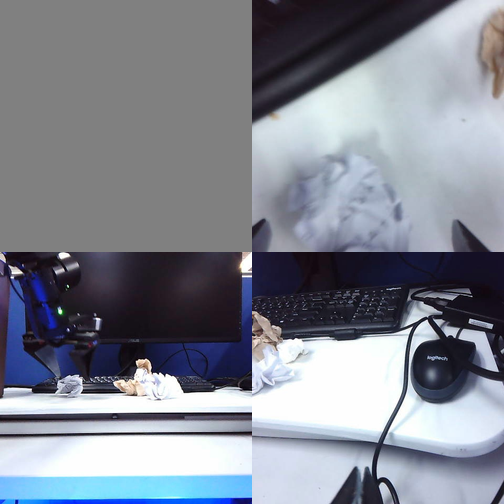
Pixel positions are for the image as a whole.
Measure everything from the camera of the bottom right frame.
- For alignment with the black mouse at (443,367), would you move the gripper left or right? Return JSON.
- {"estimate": "right"}
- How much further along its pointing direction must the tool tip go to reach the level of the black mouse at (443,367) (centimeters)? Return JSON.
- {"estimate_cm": 13.5}
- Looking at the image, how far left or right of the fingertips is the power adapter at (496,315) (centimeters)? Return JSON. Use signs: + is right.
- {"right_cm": 15.9}
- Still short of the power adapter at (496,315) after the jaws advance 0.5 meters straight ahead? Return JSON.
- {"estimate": false}
